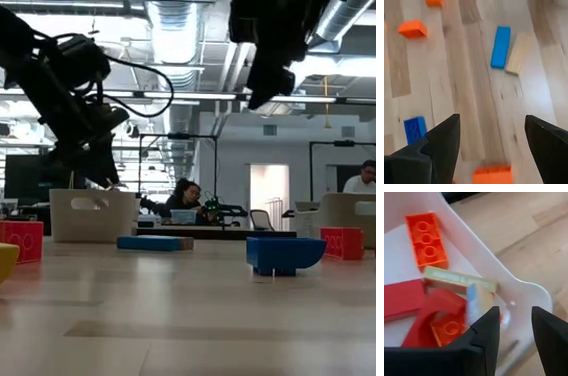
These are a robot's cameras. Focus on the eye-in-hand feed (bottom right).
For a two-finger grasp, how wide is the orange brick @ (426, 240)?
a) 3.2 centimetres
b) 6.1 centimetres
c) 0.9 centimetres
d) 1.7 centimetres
a
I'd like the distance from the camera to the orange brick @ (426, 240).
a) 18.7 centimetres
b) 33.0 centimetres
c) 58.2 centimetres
a
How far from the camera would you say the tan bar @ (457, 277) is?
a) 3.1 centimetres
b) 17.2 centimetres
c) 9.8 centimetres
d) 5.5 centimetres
b
